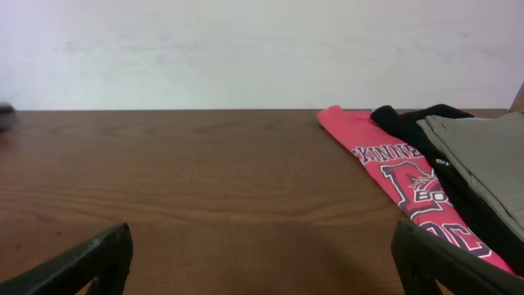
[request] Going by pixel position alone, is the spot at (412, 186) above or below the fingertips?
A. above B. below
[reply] A. above
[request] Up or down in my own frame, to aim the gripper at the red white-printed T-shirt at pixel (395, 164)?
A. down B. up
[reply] A. down
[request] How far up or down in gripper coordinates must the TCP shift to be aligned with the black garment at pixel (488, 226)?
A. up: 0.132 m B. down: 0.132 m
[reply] B. down: 0.132 m
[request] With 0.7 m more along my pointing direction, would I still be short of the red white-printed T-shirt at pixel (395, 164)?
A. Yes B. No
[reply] B. No
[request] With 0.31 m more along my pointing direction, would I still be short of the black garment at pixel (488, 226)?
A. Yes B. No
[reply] B. No
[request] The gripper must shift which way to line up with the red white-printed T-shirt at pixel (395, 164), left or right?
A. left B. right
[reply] B. right
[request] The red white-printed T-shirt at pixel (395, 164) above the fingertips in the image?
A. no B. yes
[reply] B. yes
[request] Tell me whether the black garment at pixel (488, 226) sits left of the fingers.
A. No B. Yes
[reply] A. No
